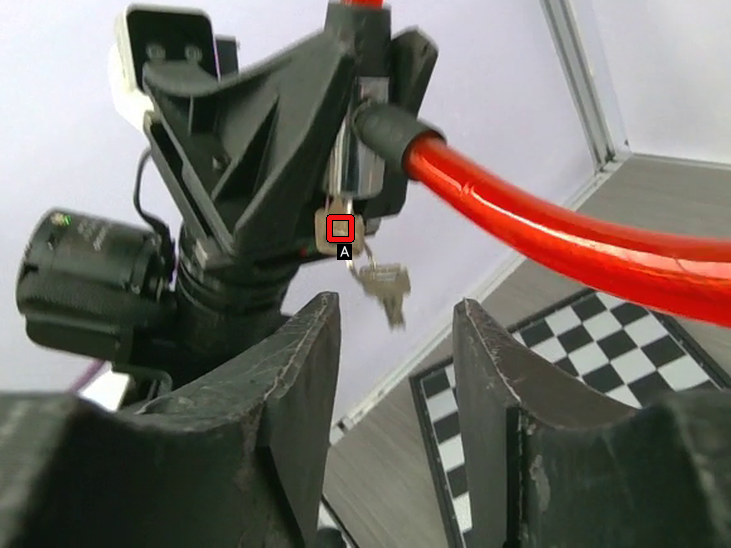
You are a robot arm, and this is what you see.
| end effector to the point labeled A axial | 5.3 cm. |
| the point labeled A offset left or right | Left 2.2 cm. |
